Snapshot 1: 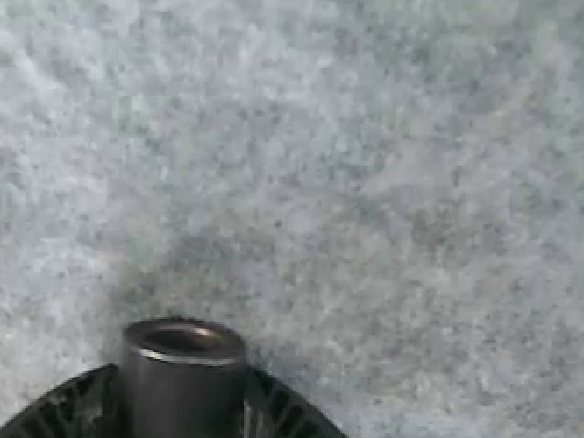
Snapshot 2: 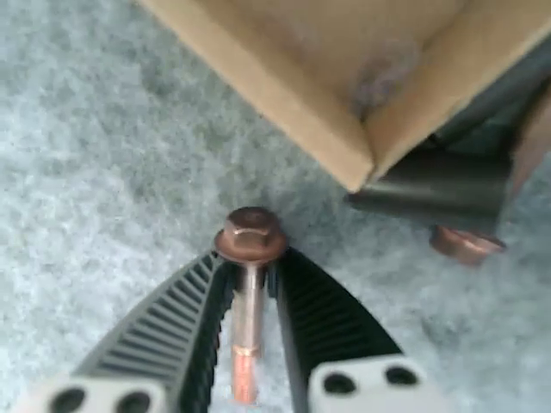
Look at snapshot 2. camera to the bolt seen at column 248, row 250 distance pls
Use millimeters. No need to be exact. ~110 millimeters
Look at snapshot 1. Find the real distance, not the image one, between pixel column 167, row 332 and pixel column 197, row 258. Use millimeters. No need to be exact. ~11 millimeters
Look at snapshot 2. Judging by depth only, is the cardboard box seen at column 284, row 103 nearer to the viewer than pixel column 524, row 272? yes
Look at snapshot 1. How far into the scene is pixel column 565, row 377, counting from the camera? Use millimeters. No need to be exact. ~121 millimeters
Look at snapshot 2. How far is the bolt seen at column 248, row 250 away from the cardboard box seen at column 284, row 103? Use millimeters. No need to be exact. ~48 millimeters
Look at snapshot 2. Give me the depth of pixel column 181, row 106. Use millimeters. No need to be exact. ~112 millimeters
